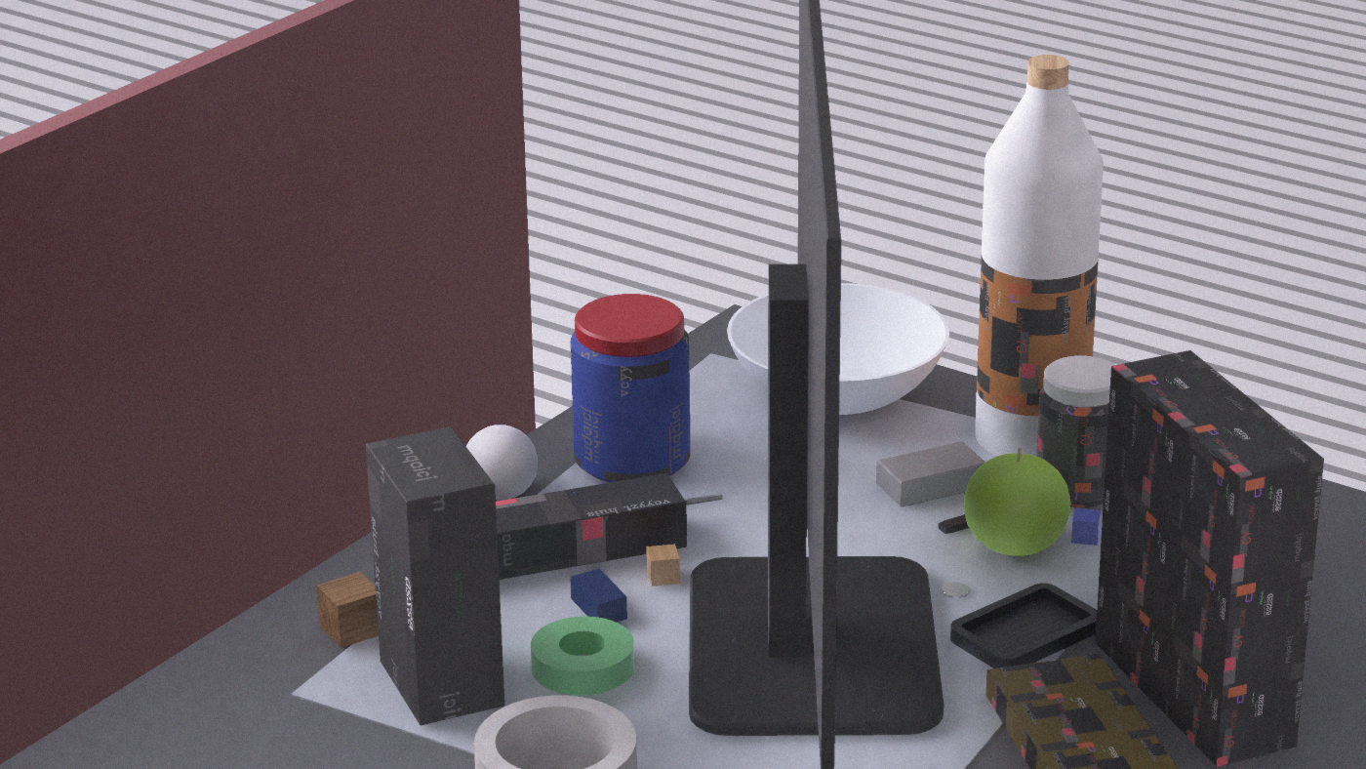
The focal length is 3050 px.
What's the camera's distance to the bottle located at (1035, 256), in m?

2.3

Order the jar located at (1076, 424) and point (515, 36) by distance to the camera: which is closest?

jar located at (1076, 424)

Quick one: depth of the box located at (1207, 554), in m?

1.9

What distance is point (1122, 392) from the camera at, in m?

2.0

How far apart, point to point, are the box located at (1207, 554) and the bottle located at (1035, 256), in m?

0.4

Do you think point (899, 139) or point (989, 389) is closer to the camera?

point (989, 389)

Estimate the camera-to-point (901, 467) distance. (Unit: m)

2.3

